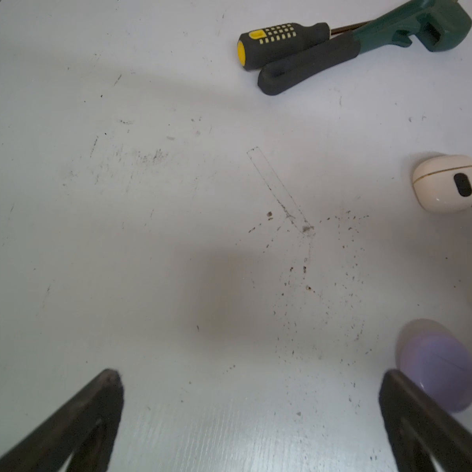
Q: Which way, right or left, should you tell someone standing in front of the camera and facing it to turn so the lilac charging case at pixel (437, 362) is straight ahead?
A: left
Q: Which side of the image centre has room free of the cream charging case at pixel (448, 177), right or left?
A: left
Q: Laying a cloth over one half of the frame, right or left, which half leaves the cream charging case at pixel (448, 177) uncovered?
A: left
